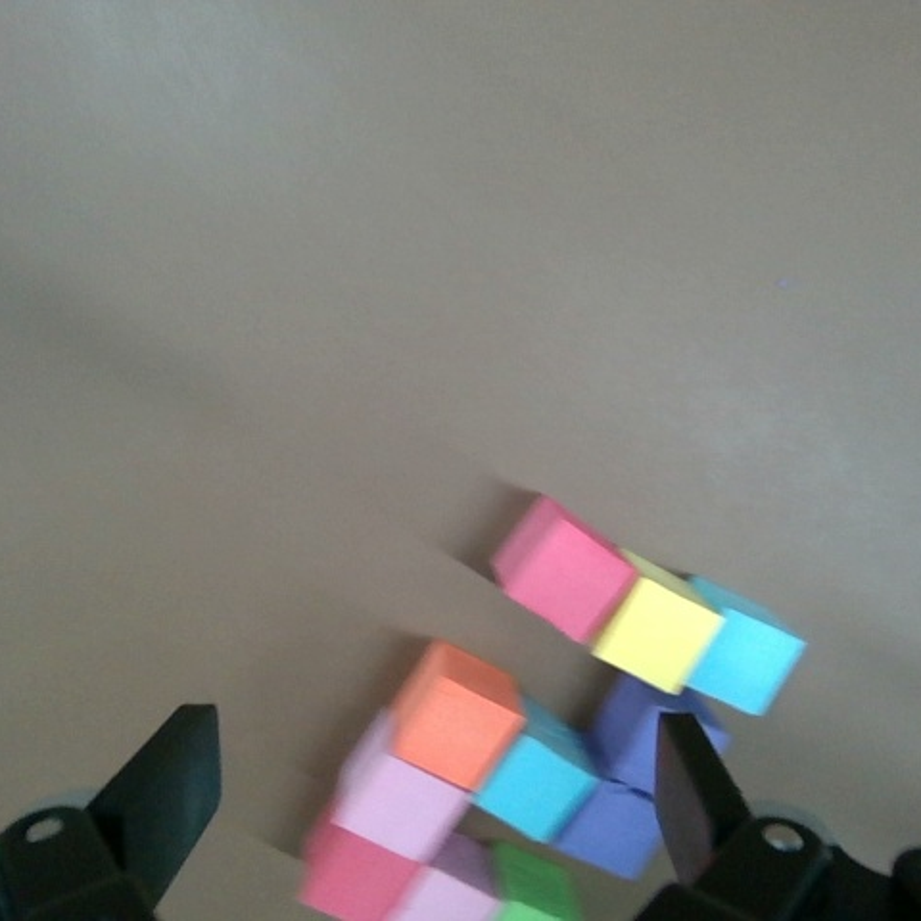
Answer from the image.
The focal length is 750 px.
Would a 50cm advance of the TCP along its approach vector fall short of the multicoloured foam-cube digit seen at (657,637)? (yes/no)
No.
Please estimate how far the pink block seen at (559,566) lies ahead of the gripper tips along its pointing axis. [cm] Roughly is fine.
29cm.
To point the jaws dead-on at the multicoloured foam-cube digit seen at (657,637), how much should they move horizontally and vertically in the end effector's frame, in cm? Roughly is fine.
12cm to the right, 7cm down.
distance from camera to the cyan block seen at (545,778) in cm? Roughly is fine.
48cm.
